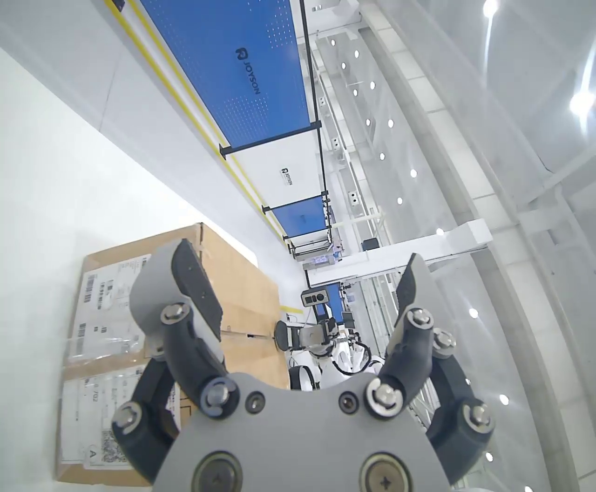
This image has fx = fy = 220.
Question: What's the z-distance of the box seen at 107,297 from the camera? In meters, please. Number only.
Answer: 0.24

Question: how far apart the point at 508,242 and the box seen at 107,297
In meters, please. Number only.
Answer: 8.00

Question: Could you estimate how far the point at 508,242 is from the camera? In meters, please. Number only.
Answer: 5.76

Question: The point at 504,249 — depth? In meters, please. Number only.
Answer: 5.72

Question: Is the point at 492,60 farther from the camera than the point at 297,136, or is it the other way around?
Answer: point at 492,60

